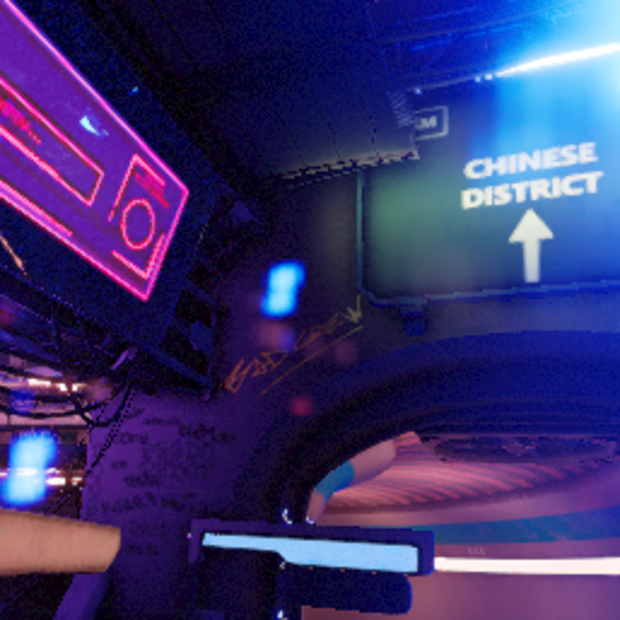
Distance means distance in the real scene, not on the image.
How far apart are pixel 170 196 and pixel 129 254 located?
1.69 metres

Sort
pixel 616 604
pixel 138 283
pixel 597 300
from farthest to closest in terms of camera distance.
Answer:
pixel 616 604 → pixel 597 300 → pixel 138 283

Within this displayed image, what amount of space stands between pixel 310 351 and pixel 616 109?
8744 millimetres

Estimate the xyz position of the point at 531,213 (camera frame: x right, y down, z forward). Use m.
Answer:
(4.82, -2.10, 18.96)

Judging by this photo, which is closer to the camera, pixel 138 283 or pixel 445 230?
pixel 138 283

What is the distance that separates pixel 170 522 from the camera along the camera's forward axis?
64.2 ft

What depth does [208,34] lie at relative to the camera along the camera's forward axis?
47.9 ft

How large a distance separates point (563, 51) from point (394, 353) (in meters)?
7.78

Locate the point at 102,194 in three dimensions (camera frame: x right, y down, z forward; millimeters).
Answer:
(-3934, -2143, 14145)

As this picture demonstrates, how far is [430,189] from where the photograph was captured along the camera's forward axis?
19.9 metres

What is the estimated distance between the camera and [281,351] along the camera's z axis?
20.3 metres

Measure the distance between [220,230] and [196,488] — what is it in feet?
23.1

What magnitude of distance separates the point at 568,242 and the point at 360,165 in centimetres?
531

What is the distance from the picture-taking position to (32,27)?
1177 cm

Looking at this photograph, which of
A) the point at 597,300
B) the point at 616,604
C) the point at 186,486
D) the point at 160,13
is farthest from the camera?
the point at 616,604

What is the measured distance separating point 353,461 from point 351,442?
3782 mm

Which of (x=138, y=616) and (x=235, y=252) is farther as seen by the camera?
(x=235, y=252)

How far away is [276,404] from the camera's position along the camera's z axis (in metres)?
19.8

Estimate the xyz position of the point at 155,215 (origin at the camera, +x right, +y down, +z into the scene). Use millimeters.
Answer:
(-3279, -1921, 15858)

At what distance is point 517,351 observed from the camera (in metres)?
20.1

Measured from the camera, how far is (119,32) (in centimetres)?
1402

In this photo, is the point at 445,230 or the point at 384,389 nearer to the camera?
the point at 445,230

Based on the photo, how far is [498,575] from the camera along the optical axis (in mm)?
45179
